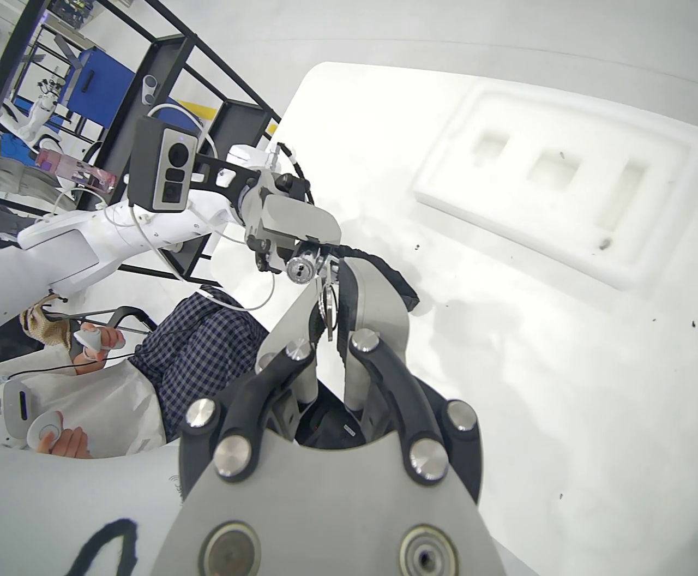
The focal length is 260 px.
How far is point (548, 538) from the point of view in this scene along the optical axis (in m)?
0.28

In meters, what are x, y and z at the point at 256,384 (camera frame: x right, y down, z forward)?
(-0.025, 0.031, 0.074)

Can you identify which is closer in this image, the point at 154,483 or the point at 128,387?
the point at 154,483

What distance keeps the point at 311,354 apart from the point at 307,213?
0.13 meters

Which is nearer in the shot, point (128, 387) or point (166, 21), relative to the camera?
point (128, 387)

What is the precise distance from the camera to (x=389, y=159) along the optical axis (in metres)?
0.48

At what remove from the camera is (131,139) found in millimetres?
814

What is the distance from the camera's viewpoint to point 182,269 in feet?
3.60

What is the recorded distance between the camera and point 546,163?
1.103 feet

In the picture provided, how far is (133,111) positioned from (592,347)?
136.0 centimetres

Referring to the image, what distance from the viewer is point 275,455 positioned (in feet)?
0.19

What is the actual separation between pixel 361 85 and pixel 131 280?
2374 mm

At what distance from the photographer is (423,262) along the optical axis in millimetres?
425

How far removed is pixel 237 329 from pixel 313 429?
0.38 metres

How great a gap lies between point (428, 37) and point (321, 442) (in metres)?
1.67

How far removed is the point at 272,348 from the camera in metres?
0.09

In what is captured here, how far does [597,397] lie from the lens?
29.1cm

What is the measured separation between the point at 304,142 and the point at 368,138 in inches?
6.46

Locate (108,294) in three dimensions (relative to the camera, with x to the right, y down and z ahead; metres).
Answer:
(-2.103, 0.165, 2.251)

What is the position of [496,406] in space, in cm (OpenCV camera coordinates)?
(21.3, 17.9, 34.3)

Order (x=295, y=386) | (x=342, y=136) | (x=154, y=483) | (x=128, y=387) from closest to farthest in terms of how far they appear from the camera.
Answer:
(x=295, y=386)
(x=154, y=483)
(x=342, y=136)
(x=128, y=387)

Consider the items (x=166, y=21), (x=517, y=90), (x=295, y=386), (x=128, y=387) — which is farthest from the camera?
(x=166, y=21)

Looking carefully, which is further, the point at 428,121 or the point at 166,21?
the point at 166,21
